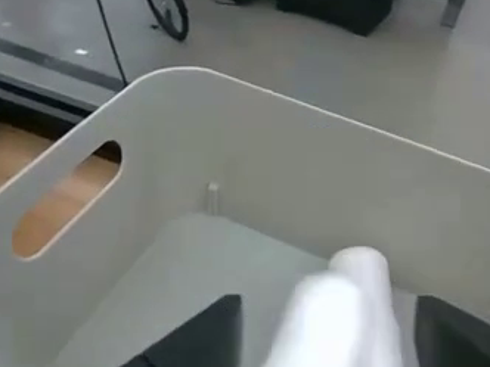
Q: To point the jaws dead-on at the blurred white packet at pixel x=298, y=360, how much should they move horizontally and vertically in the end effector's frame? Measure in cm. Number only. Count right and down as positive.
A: [-0.8, 4.4]
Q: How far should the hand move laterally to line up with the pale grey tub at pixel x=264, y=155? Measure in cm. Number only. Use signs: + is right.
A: -2.3
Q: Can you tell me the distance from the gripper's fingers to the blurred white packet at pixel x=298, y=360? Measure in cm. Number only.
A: 6.2
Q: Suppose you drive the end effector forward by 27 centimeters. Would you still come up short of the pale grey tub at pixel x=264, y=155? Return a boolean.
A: False
